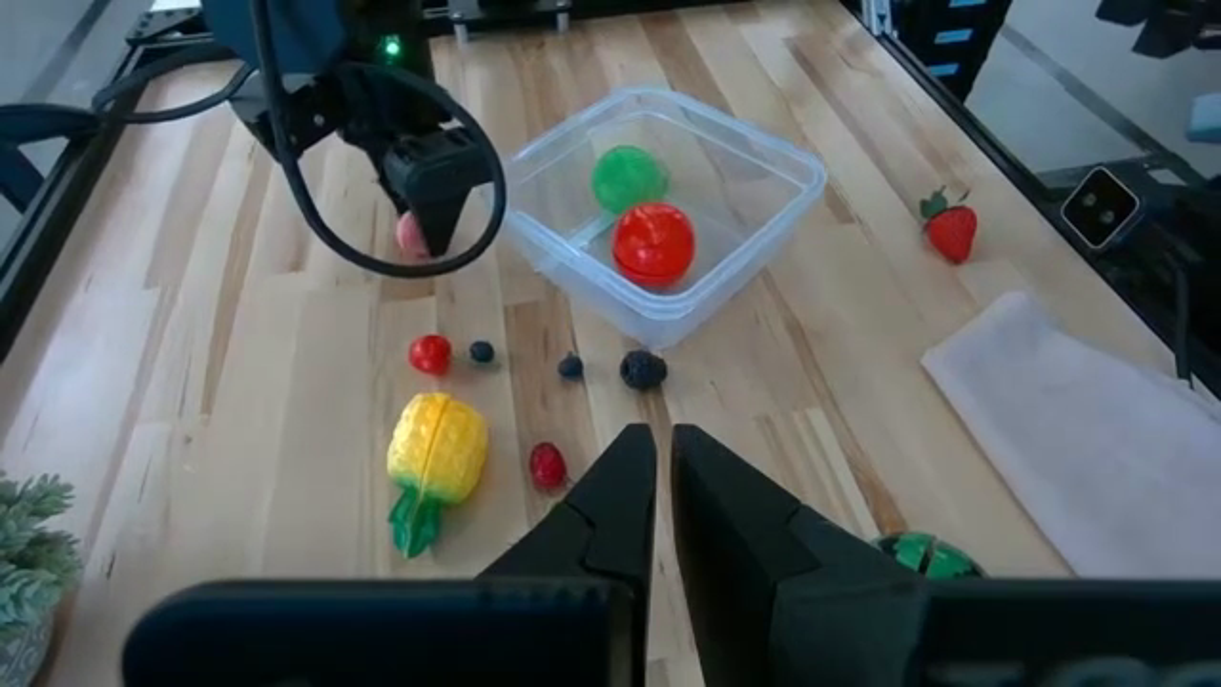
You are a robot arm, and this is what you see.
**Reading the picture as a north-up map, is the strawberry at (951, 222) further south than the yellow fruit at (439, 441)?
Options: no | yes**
no

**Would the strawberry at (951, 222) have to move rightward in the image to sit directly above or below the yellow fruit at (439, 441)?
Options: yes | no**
no

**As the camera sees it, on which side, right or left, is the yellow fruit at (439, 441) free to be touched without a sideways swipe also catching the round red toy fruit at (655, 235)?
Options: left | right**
left

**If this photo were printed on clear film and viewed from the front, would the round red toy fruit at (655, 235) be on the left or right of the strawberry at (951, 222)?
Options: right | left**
left

